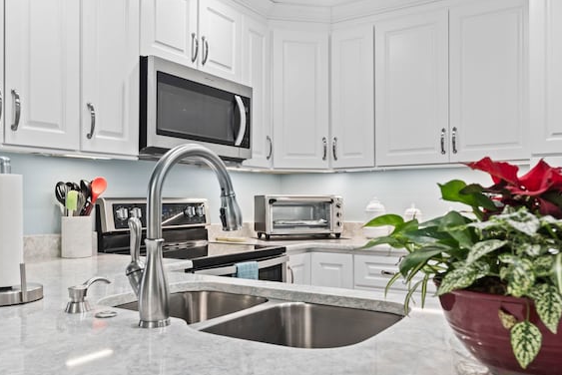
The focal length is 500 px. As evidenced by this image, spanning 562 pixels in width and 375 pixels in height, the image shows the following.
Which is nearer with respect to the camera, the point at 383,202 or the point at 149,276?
the point at 149,276

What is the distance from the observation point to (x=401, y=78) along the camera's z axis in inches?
129

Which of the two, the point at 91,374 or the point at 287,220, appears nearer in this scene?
the point at 91,374

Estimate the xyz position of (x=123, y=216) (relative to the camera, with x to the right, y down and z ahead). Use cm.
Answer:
(-82, 15, 259)

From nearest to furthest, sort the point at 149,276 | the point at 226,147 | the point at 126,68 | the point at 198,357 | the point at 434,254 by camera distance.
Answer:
the point at 434,254
the point at 198,357
the point at 149,276
the point at 126,68
the point at 226,147

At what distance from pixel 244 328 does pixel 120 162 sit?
5.52 feet

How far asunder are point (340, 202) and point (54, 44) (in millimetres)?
2070

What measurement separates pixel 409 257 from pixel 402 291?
2372 millimetres

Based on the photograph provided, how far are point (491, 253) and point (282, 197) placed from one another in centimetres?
274

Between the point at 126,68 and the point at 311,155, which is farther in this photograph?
the point at 311,155

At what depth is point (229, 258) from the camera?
243cm

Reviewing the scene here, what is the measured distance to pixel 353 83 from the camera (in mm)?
3461

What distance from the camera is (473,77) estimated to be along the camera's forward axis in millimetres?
3037

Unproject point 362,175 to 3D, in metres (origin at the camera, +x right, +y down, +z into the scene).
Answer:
(0.63, -0.10, 3.79)

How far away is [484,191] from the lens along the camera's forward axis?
0.71 m

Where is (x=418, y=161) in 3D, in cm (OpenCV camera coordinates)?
(89, -17, 320)

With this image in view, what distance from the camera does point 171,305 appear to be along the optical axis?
1.57 meters

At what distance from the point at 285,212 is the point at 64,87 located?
1.72m

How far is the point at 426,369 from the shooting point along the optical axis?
29.8 inches

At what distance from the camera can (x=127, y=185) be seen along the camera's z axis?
9.07 feet

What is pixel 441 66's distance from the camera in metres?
3.14

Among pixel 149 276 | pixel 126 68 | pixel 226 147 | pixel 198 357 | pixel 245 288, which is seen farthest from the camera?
pixel 226 147

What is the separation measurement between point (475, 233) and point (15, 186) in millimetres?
1143
